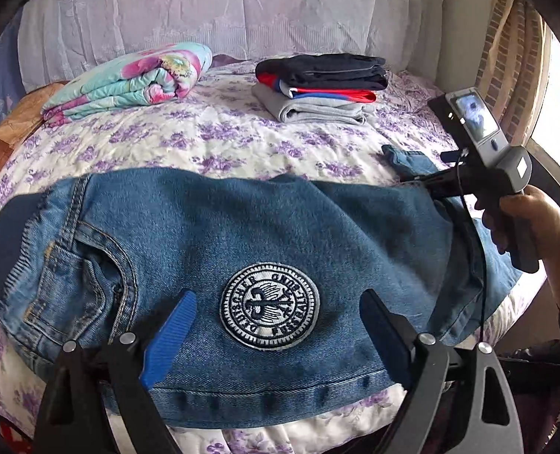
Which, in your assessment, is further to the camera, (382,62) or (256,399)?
(382,62)

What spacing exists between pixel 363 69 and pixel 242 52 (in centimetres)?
54.2

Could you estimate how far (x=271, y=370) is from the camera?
0.310 ft

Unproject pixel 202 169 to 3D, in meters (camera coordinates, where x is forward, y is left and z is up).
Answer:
(0.242, 0.088, 0.066)

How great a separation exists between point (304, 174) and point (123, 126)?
0.322 m

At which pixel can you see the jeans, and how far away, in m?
[242,256], 0.121 m

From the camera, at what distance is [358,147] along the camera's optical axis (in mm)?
341

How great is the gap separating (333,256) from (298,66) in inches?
14.34

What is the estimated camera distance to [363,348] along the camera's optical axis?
105 mm

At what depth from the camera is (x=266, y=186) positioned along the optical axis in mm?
142

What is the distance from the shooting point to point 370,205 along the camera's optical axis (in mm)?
155

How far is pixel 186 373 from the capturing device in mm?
84

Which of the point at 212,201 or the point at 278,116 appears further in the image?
the point at 278,116

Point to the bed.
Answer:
(242, 138)

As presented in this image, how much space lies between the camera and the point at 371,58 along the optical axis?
36.2 centimetres

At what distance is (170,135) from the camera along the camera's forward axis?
272 millimetres

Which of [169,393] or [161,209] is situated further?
[161,209]

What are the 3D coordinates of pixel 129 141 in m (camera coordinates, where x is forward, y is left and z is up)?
(0.261, 0.218, 0.127)

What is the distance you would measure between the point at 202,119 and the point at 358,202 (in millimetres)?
303
